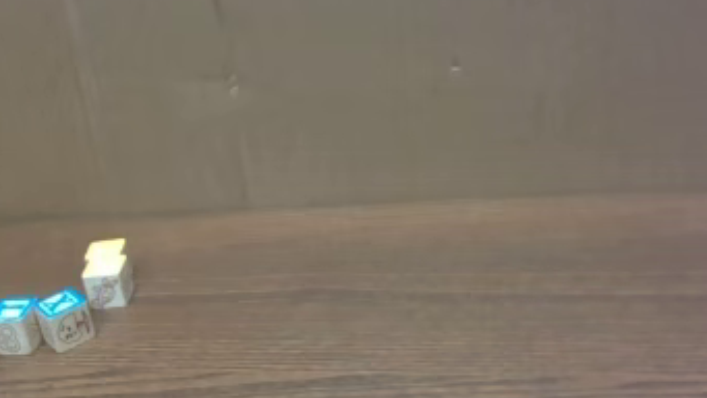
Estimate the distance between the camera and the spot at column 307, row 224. ~0.61 metres
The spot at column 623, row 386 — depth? ~0.39 metres
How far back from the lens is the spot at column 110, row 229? ~0.63 metres
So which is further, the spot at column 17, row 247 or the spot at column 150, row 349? the spot at column 17, row 247
